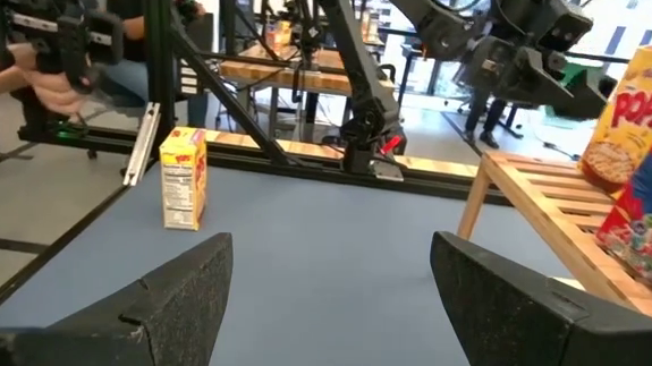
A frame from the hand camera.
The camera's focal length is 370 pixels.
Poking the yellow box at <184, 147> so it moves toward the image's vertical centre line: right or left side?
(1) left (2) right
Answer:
(1) left
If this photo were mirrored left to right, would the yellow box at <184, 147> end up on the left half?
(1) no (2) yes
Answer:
(1) no
